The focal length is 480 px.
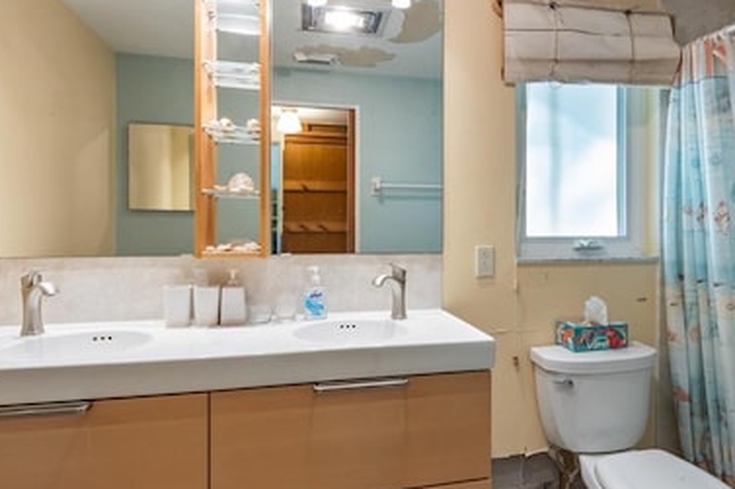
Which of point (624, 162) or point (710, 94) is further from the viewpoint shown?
point (624, 162)

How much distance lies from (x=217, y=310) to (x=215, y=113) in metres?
0.62

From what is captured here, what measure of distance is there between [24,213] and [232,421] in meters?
0.95

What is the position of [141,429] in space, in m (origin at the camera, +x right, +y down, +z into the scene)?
(-0.46, 0.39, 1.08)

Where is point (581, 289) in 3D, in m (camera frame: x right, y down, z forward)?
(0.82, 0.17, 1.74)

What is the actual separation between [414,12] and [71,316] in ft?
4.76

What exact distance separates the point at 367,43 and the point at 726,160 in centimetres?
127

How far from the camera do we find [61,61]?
1.55 m

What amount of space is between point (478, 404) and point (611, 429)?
26.7 inches

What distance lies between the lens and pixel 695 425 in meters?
1.61

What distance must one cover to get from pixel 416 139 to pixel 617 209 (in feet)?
2.93

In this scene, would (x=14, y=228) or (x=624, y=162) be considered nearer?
(x=14, y=228)

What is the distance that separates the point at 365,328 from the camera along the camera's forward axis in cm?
152

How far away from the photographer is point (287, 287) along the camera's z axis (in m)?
1.63

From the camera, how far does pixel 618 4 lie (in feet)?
5.64

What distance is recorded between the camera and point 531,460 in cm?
171

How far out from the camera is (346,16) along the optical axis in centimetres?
162

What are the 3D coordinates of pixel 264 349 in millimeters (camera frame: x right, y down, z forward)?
(-225, 239, 1138)

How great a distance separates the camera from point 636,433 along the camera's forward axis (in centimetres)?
156

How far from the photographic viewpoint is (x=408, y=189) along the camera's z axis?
1.65 meters
